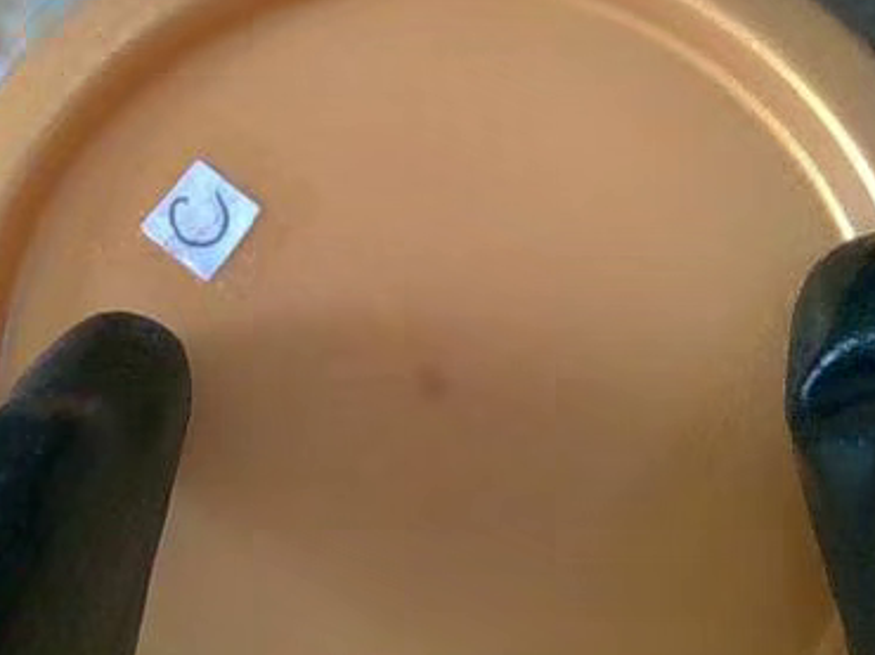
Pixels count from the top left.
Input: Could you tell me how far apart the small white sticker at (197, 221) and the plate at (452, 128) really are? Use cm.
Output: Straight line: 3.2 cm.
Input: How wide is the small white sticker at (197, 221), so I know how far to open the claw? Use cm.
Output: 1.1 cm
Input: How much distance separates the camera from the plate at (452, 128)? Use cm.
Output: 11.4 cm.
